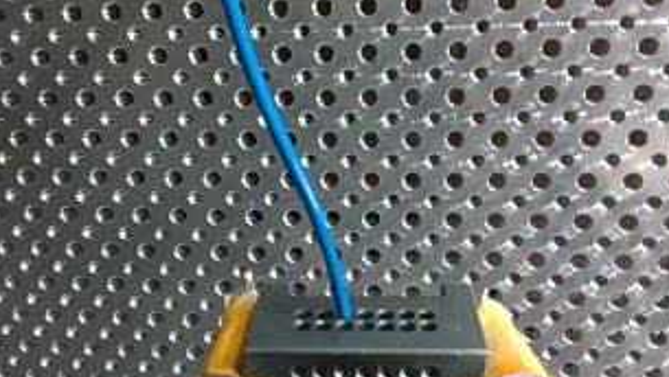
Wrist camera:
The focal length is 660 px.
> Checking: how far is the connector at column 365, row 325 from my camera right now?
117 mm
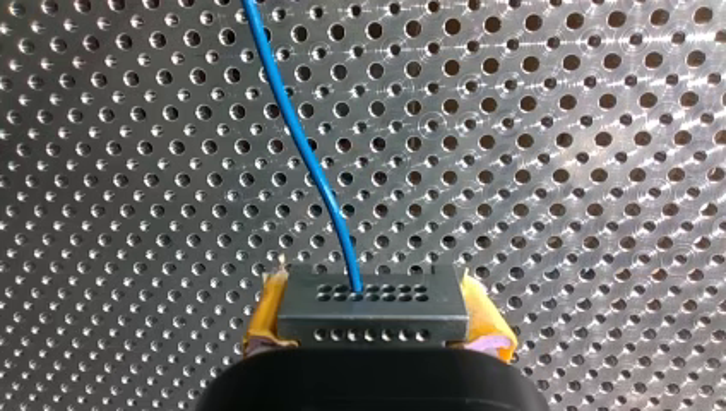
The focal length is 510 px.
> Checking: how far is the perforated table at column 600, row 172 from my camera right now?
287 mm
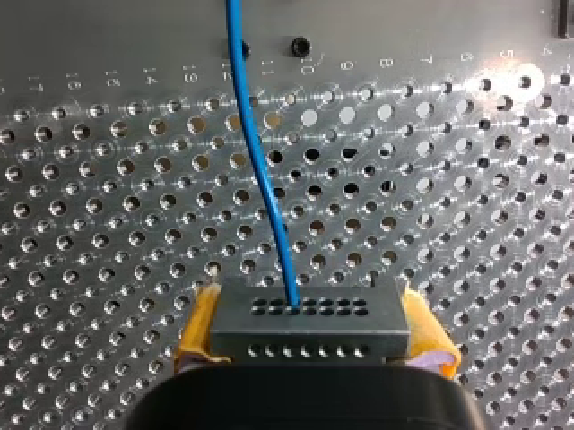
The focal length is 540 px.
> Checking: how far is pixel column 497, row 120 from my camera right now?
281 mm
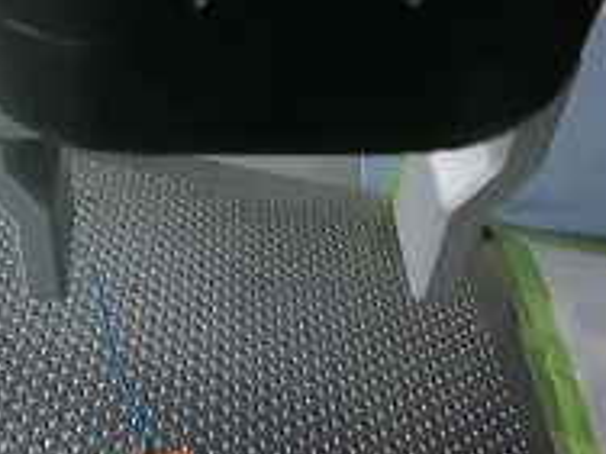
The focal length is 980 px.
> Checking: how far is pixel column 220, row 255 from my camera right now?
954 mm
